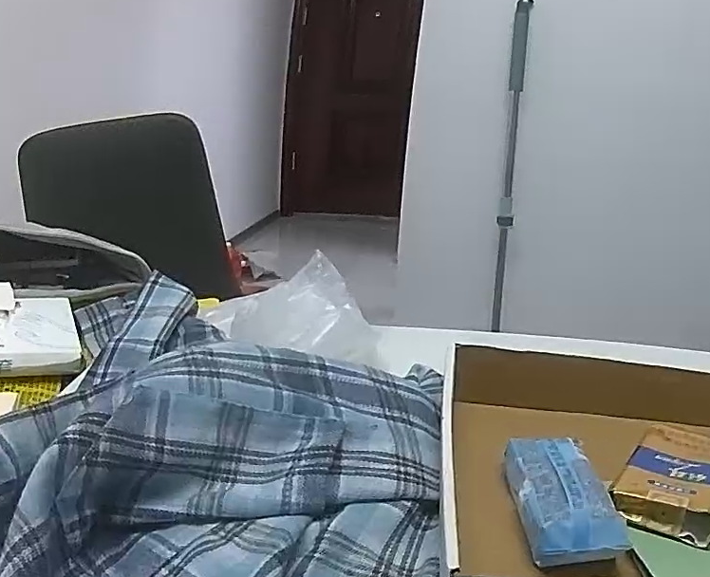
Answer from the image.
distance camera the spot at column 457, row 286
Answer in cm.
About 144.1 centimeters.
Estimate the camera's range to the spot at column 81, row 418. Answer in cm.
About 21.9 centimeters.
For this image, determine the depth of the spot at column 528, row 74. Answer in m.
About 1.262 meters.
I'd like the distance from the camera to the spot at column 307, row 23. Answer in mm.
About 3836 millimeters.
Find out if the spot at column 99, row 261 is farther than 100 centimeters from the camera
No.
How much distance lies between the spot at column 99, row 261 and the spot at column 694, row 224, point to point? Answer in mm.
About 1310 millimeters.
